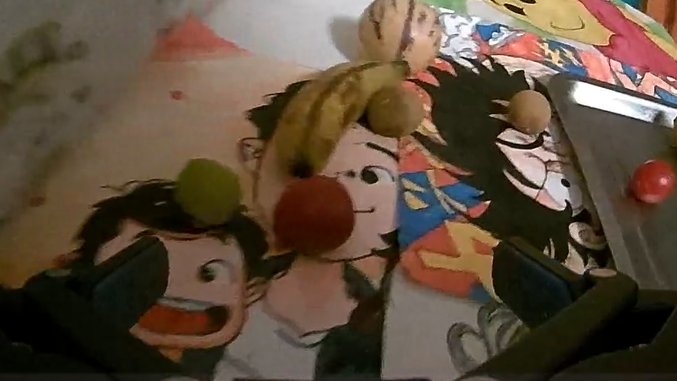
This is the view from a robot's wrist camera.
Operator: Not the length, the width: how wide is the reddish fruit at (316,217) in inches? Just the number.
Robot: 1.3
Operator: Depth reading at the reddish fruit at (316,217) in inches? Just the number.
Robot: 7.7
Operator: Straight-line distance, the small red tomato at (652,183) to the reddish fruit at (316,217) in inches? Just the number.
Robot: 8.9
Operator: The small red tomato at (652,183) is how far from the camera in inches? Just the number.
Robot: 10.9
